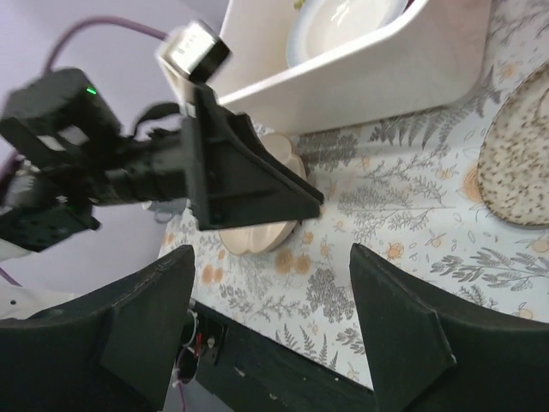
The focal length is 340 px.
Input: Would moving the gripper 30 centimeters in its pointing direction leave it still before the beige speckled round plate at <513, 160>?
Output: no
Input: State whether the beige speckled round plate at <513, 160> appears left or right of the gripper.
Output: right
